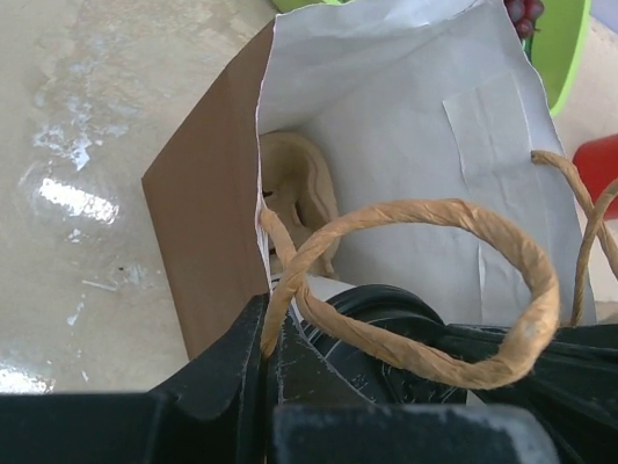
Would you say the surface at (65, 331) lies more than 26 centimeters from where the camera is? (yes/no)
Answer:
yes
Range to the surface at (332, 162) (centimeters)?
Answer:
31.2
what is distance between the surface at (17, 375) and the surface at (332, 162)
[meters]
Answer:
0.279
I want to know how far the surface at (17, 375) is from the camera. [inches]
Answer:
12.9
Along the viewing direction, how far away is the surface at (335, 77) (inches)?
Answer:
9.9
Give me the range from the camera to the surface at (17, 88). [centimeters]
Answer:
34.7
